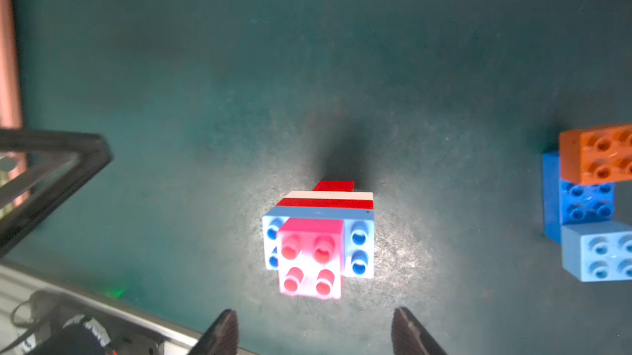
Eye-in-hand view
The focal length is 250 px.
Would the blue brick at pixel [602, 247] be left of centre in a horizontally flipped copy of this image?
Yes
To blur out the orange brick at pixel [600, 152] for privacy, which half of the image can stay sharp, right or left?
Left
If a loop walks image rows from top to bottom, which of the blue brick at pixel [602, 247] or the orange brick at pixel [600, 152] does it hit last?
The blue brick
